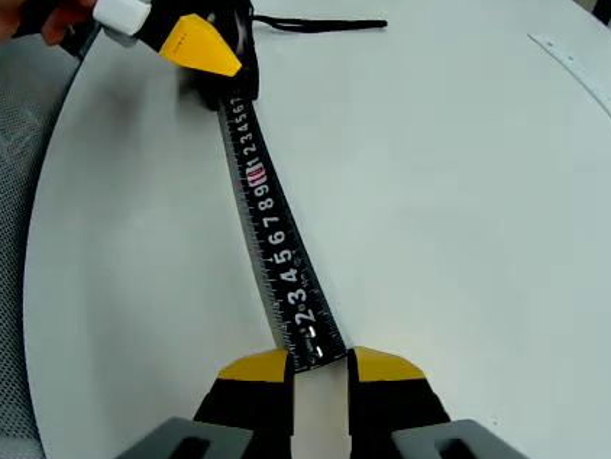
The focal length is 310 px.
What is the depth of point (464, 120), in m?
0.20
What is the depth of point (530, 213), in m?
0.16
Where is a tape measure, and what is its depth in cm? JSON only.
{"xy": [300, 317], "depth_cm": 12.0}
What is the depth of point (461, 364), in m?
0.12
